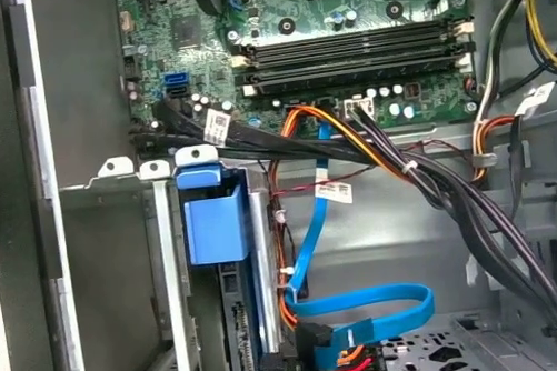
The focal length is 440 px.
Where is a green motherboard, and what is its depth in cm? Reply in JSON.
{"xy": [305, 1], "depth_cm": 30.8}
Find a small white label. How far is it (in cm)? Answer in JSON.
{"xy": [218, 120], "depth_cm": 24.4}
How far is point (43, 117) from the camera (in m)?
0.17
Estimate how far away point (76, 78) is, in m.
0.23
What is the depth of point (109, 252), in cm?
26.4
